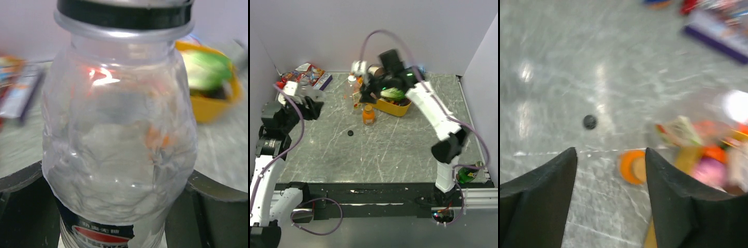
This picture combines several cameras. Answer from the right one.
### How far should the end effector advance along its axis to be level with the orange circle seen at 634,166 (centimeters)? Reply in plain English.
Ignoring sideways offset, the orange circle seen at 634,166 is ahead of the fingertips along the tool axis by 8.6cm.

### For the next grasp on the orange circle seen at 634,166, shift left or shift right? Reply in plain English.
For alignment with the orange circle seen at 634,166, the direction of travel is right.

